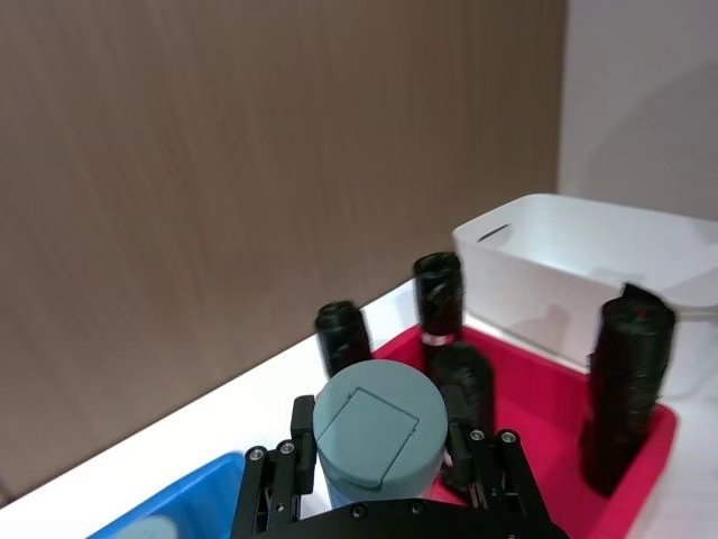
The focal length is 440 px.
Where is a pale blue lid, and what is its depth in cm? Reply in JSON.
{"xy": [373, 432], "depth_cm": 16.1}
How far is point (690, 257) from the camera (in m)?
0.528
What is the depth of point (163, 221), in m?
0.452
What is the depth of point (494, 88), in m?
0.729
